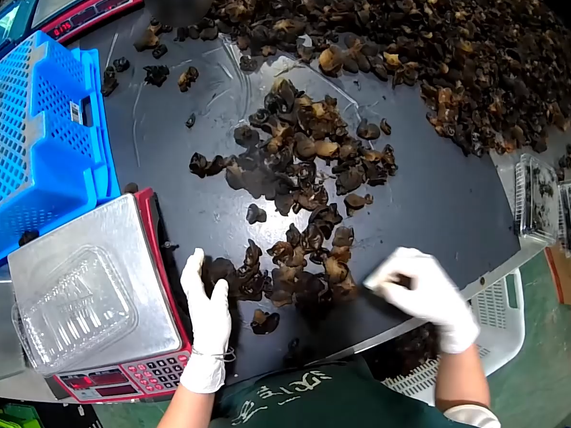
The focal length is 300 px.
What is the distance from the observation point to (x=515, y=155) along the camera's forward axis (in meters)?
0.48

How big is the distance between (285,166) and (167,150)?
0.21 metres

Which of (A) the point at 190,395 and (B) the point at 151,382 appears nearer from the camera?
(A) the point at 190,395

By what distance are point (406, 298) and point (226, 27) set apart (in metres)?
0.56

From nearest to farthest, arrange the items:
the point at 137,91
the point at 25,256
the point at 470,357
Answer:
the point at 470,357, the point at 25,256, the point at 137,91

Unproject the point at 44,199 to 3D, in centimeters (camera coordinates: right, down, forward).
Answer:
(-37.3, -2.3, 34.6)

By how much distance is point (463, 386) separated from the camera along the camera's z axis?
0.911ft

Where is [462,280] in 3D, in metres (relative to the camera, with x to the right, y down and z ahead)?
(0.315, 0.114, 0.443)

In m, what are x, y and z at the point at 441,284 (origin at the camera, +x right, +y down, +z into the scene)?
(0.183, 0.080, 0.302)

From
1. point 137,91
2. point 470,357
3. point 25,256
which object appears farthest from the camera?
point 137,91

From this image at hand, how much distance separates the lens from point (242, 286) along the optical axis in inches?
16.65

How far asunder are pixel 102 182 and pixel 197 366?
0.34 metres

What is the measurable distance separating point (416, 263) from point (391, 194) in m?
0.17

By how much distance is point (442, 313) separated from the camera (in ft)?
0.94

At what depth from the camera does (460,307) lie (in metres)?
0.29

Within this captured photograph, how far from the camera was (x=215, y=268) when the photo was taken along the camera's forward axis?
1.411 ft

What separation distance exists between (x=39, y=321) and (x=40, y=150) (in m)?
0.27

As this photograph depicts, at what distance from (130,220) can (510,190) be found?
0.67 m

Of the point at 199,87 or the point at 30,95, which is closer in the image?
the point at 30,95

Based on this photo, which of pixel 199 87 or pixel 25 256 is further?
pixel 199 87

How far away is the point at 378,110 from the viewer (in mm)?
482

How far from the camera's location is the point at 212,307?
1.119 ft

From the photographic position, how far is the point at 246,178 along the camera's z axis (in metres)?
0.45
